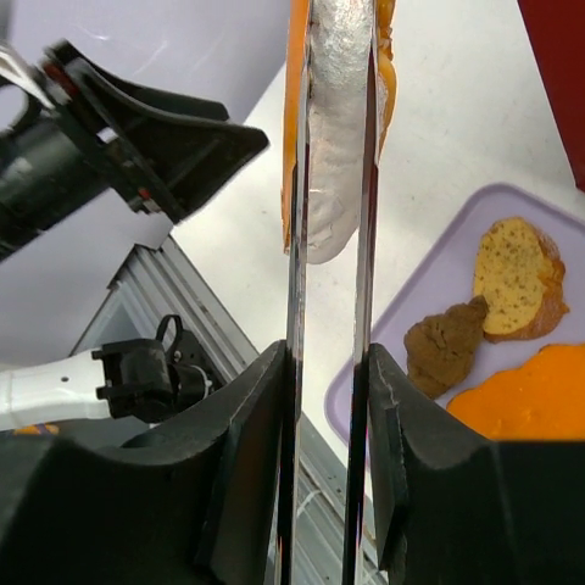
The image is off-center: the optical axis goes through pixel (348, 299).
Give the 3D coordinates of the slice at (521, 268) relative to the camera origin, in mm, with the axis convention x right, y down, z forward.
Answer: (153, -27, 424)
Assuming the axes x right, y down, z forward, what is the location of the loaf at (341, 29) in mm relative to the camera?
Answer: (-2, -81, 142)
